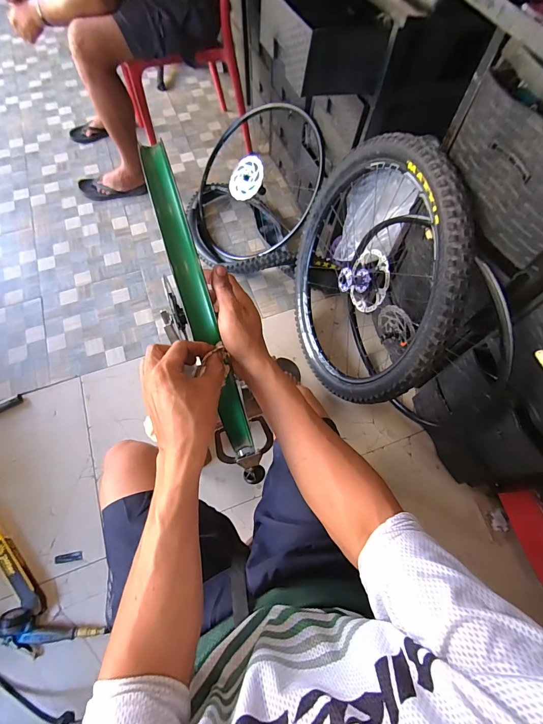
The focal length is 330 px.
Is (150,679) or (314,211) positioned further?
(314,211)

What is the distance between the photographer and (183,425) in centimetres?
33.2

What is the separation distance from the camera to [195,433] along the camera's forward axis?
33.5 cm

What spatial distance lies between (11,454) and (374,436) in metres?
1.190

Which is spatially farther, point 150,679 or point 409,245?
point 409,245

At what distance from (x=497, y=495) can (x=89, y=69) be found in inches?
75.92

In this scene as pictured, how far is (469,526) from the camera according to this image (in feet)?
3.304

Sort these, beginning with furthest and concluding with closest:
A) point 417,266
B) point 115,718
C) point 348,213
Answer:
point 348,213, point 417,266, point 115,718

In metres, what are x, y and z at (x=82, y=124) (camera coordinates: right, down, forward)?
(-1.008, -1.265, 1.766)

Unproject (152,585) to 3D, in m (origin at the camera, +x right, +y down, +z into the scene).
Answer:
(-0.113, 0.212, 0.314)

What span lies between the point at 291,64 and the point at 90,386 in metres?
1.131

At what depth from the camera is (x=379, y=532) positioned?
0.346 metres

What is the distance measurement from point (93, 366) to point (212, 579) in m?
0.967

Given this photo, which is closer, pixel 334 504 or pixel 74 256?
pixel 334 504

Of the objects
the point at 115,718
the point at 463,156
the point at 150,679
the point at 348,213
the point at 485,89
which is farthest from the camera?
the point at 348,213

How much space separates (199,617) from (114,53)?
1.615 meters

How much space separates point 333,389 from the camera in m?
1.034

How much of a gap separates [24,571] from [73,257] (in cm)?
114.7

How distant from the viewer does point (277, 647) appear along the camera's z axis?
0.342m

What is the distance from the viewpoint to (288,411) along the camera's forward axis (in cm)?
39.2

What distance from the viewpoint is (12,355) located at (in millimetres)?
1219

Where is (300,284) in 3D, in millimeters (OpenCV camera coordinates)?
(108, -285, 1224)

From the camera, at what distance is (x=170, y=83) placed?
1922mm
